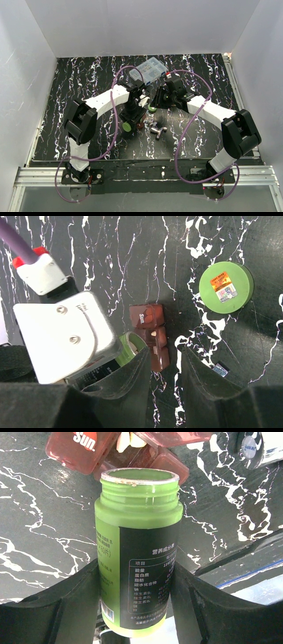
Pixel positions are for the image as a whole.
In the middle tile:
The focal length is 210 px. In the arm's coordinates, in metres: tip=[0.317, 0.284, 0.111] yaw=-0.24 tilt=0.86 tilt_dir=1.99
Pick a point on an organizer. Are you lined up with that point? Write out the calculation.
Organizer: at (149, 334)
Where the gripper would land if lowered vertically: (215, 325)
Error right in the picture ≈ -0.078 m
Error up in the picture ≈ -0.018 m
Picture right, in the arm's axes = (cos(yaw), sin(yaw)) = (cos(-0.24), sin(-0.24)) = (0.971, -0.238)
Picture up, in the arm's axes = (-sin(yaw), cos(yaw)) = (0.238, 0.971)
Move = error right × picture right + error up × picture up = -0.078 × (0.971, -0.238) + (-0.018) × (0.238, 0.971) = (-0.080, 0.001) m
Goal = tip + move = (0.317, 0.284) + (-0.080, 0.001) = (0.237, 0.285) m
Length of the move = √((-0.080)² + 0.001²) = 0.080 m
Lined up (within 0.02 m)? 0.080 ≥ 0.02, so no
